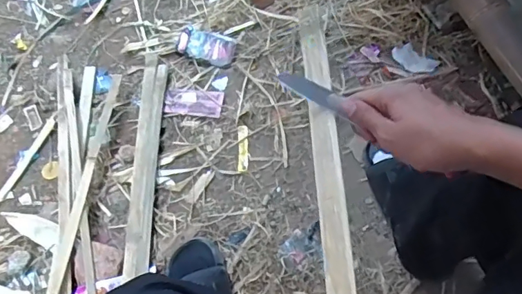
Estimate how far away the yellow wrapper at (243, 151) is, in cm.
92.3
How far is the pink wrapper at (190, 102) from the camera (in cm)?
96.0
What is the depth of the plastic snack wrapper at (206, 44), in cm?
99.4
